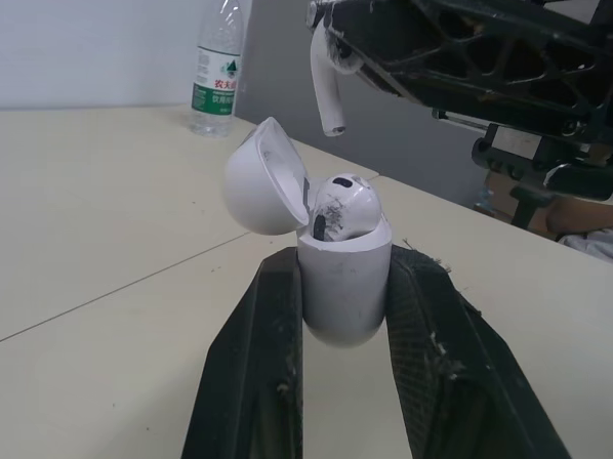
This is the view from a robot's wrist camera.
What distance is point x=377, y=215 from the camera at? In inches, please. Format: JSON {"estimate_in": 3.2}
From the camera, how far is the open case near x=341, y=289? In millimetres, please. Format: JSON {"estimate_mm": 80}
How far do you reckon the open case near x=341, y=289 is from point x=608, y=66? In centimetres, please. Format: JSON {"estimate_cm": 7.3}
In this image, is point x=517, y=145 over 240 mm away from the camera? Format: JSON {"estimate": false}
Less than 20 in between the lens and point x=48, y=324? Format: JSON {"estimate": true}
